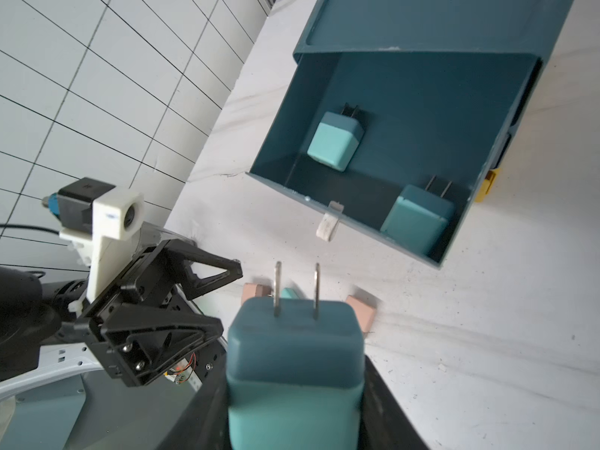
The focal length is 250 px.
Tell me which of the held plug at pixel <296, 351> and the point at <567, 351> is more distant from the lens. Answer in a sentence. Out of the held plug at pixel <296, 351> and the point at <567, 351>, the one further from the camera is the point at <567, 351>.
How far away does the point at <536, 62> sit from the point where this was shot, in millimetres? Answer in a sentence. The z-distance from the camera to the point at <536, 62> is 158 millimetres.
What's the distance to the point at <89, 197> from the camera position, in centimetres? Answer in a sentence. The z-distance from the camera to the point at <89, 197> is 18.3 centimetres.
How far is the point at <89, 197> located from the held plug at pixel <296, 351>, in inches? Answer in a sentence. The distance separating the point at <89, 197> and the held plug at pixel <296, 351> is roughly 7.8 inches.
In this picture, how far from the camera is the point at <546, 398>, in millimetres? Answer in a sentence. From where the picture was taken, the point at <546, 398> is about 265 millimetres away.
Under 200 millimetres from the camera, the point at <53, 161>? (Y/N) N.
